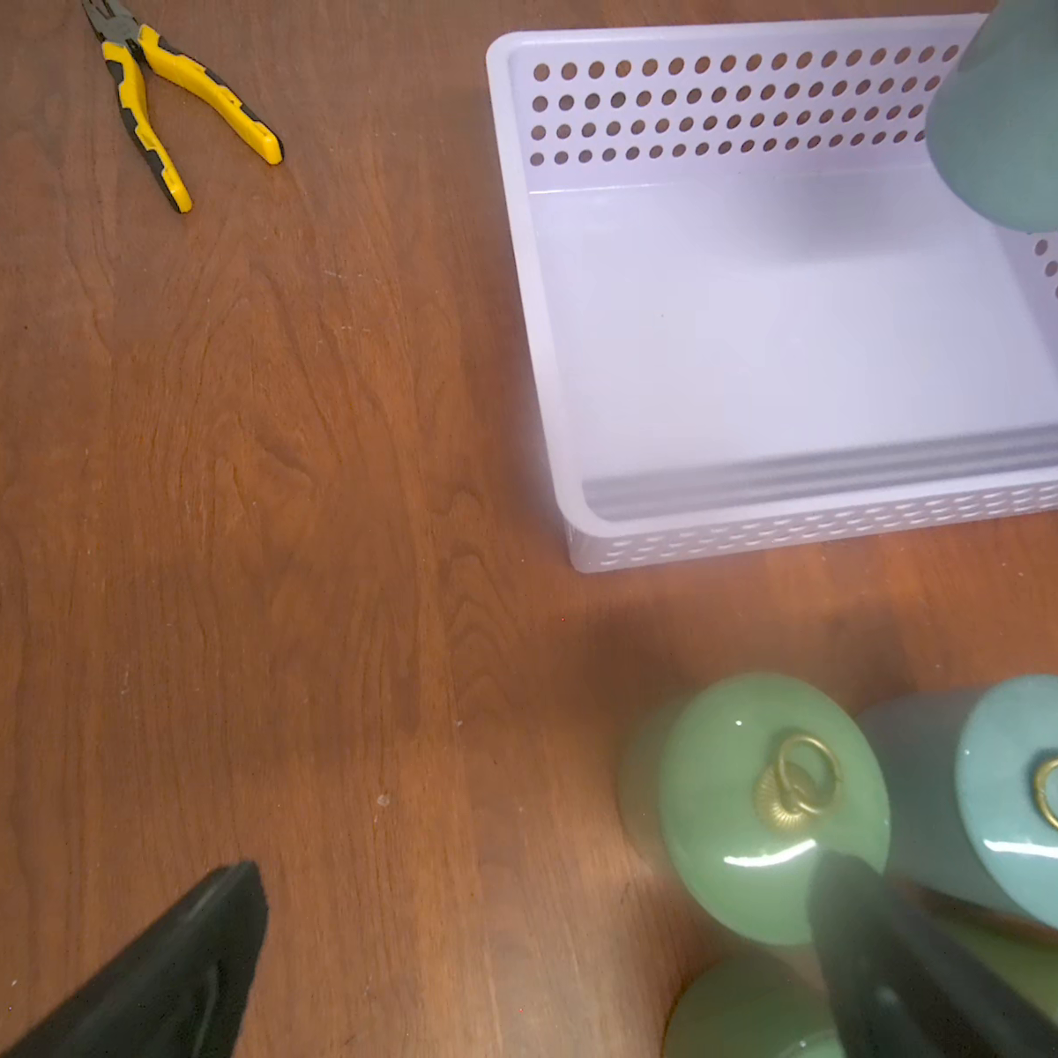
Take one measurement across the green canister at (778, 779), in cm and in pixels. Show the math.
True size ≈ 7.7 cm
Edge pixels: (680, 879), (845, 713)
Apparent size = √((845 - 680)² + (879 - 713)²) = 234 px
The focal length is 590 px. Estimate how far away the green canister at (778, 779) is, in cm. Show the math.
Distance = focal length × true size / apparent size = 590 × 7.7 / 234 = 19.4 cm
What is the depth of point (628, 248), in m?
0.363
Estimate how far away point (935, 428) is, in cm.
33.9
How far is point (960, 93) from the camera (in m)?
0.216
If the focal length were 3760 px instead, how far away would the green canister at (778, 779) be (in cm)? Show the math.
Distance = focal length × true size / apparent size = 3760 × 7.7 / 234 = 123.7 cm
